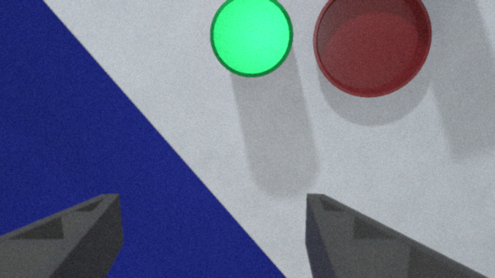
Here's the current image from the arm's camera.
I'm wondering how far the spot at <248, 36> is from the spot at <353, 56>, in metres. about 0.156 metres
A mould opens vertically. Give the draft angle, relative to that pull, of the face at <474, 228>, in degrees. about 90°
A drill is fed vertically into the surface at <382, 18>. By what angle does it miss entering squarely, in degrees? about 0°
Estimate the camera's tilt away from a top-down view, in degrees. about 14°
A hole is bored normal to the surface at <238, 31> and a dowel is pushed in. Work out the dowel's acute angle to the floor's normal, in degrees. about 0°
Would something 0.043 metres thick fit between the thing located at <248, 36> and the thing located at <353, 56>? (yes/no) no
